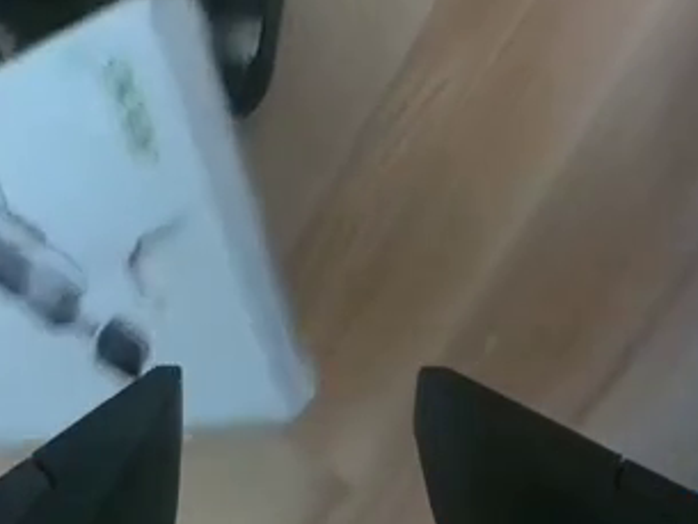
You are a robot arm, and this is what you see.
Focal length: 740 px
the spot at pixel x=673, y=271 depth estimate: 7 in
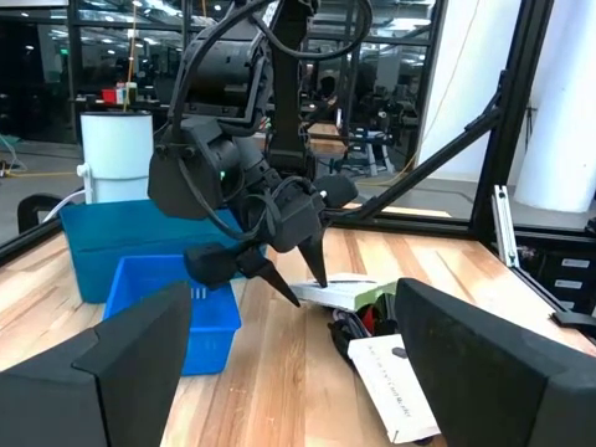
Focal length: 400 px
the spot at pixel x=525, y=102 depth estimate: 27 in
